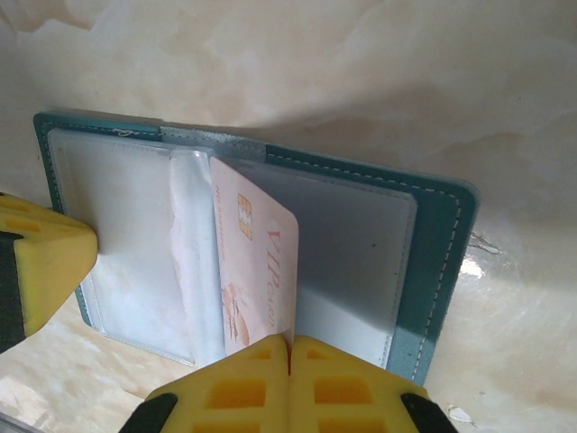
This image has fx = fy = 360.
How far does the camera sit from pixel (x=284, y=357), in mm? 78 millimetres.
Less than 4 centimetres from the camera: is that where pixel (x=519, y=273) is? No.
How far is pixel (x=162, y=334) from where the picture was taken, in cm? 15.9 centimetres.
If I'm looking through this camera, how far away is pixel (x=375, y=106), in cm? 9.7 centimetres.
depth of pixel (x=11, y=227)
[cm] 11.1 centimetres.
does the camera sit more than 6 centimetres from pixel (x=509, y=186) Yes.
